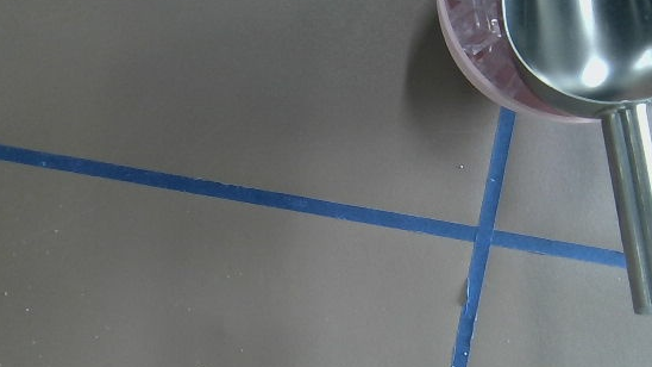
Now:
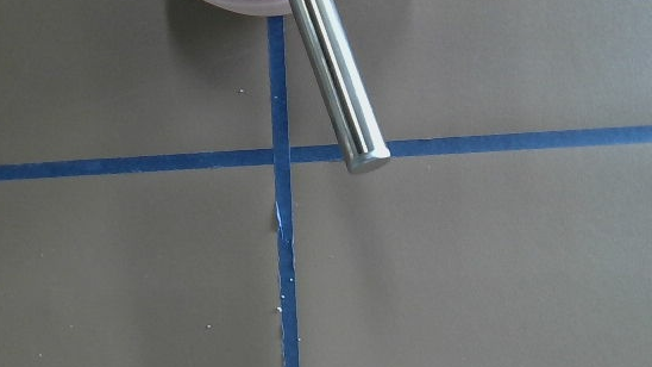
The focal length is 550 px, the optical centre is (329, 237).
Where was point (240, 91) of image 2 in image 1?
[459, 166]
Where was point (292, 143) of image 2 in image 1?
[496, 226]
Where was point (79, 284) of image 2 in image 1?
[258, 312]
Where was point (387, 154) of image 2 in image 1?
out of view
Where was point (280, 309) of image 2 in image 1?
out of view
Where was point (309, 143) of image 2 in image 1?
[514, 230]
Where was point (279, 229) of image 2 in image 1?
[464, 304]
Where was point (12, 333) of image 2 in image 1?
[180, 344]
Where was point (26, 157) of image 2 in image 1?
[234, 179]
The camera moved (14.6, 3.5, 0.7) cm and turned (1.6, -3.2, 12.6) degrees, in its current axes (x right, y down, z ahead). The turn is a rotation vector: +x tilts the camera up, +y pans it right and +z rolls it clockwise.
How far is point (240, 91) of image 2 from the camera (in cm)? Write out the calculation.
In image 1: (459, 166)
Lens distortion: small
Corrected for the turn = (459, 166) rotated by (-1.6, 3.2, -12.6) degrees = (474, 150)
Disparity in x = 474 − 240 = 234 px
Pixels from centre = 474 − 329 = 145 px
Depth = (focal length × move right − pixels from centre × move ahead) / disparity = (550 × 14.6 − 145 × 0.7) / 234 = (8030 − 101.5) / 234 = 7928.5 / 234 = 33.9 cm
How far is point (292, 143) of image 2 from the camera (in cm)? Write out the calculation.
In image 1: (496, 226)
Lens distortion: small
Corrected for the turn = (496, 226) rotated by (-1.6, 3.2, -12.6) degrees = (525, 201)
Disparity in x = 525 − 292 = 233 px
Pixels from centre = 525 − 329 = 196 px
Depth = (focal length × move right − pixels from centre × move ahead) / disparity = (550 × 14.6 − 196 × 0.7) / 233 = (8030 − 137.2) / 233 = 7892.8 / 233 = 33.9 cm
